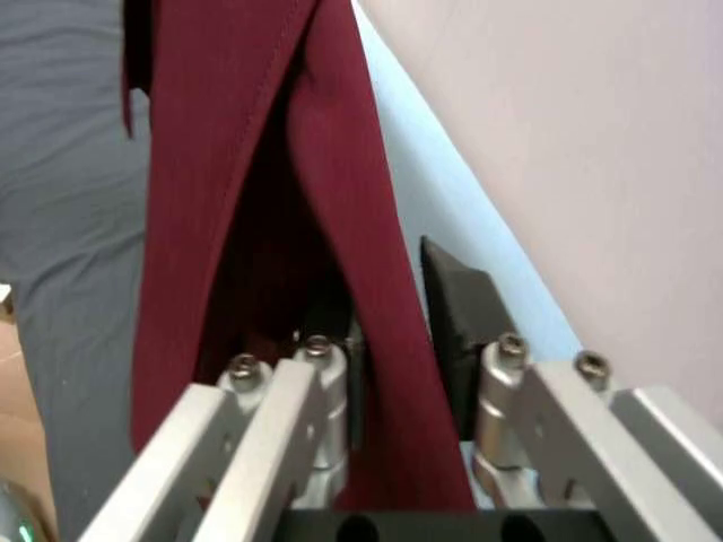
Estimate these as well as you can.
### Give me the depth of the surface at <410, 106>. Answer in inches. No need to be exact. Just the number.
30

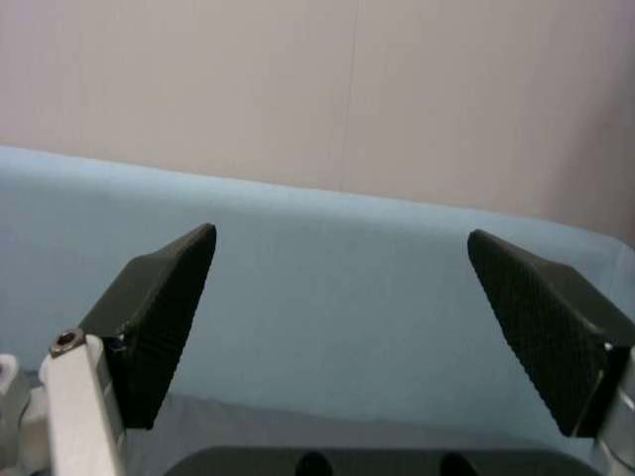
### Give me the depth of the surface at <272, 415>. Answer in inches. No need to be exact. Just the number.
29

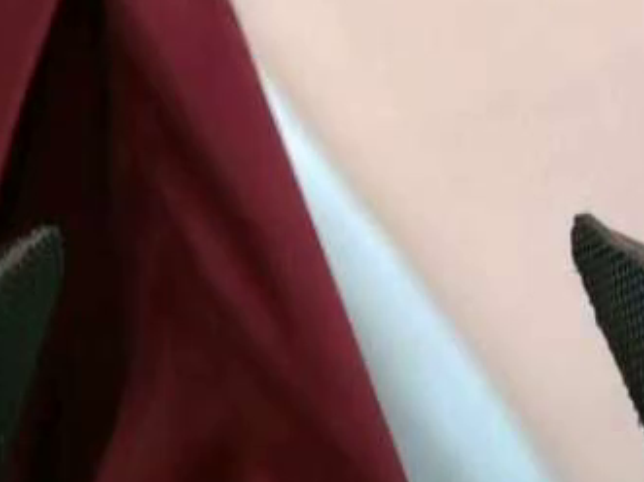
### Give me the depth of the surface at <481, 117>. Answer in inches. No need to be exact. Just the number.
28

